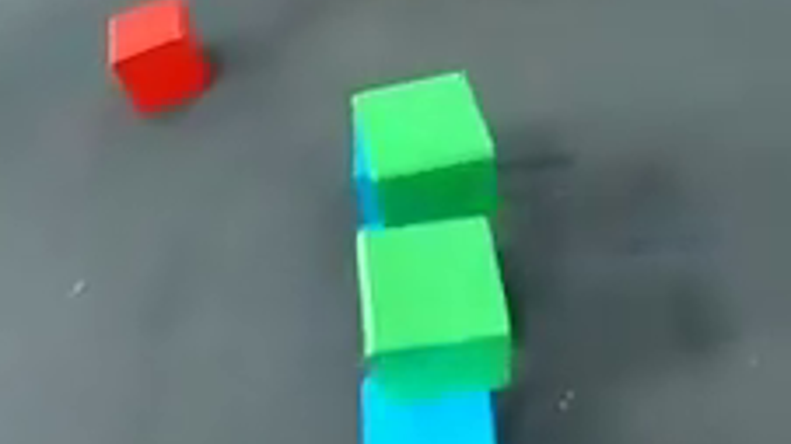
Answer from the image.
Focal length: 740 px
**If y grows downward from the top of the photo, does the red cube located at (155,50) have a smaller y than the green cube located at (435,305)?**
Yes

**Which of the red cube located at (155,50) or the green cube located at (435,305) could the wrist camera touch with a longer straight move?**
The red cube

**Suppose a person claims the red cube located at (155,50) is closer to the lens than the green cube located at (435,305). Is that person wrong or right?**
Wrong

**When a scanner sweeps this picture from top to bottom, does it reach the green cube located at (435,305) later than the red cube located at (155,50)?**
Yes

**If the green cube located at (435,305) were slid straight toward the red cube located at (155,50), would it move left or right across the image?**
Left

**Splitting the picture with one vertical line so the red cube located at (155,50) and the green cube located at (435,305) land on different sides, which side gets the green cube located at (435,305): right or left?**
Right

